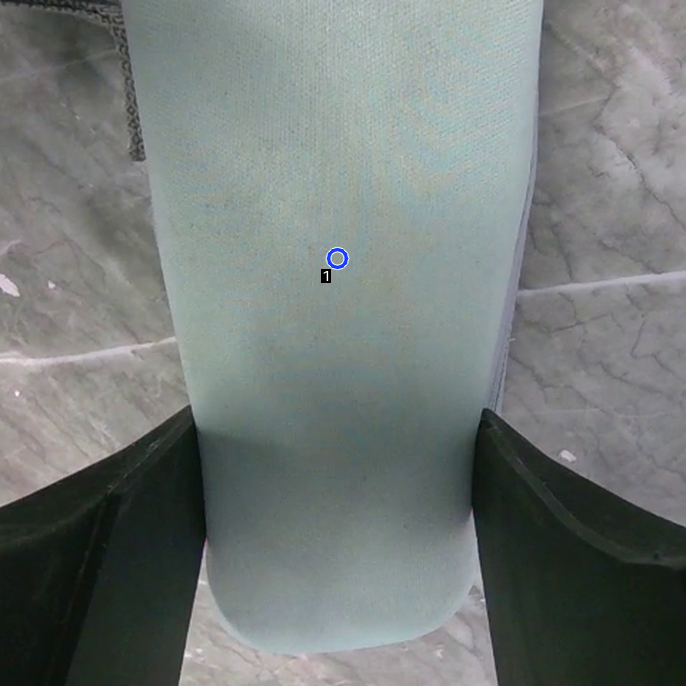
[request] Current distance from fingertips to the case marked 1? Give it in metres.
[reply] 0.054 m
